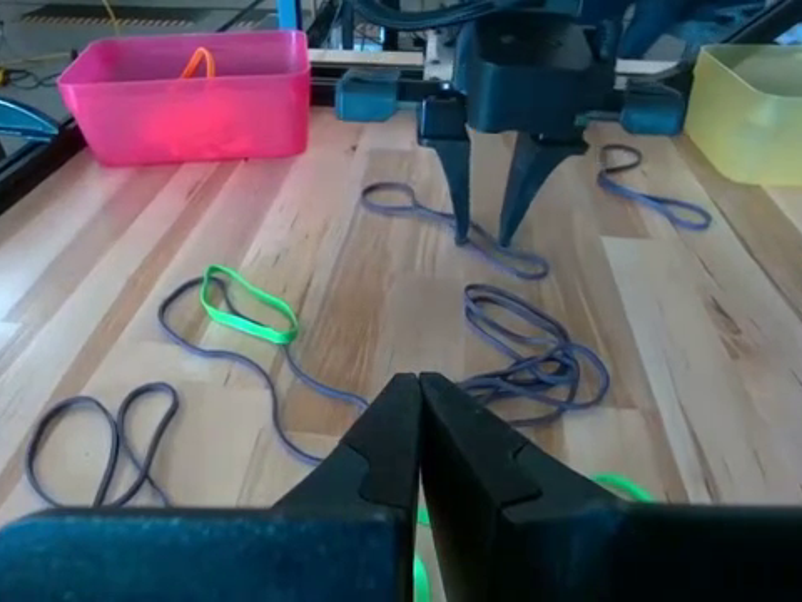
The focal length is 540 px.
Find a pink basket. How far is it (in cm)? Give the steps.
Position in the image: (156, 117)
Edge pixels: (65, 104), (309, 93)
Apparent span = √((309 - 65)² + (104 - 93)²) = 244 px
Actual span ≈ 17.6 cm
Depth = focal length × actual span / apparent span = 540 × 17.6 / 244 = 39.0 cm
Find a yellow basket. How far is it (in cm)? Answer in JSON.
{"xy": [794, 124], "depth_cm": 36.3}
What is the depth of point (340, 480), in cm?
6.3
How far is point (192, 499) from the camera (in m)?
0.210
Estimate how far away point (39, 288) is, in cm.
31.1
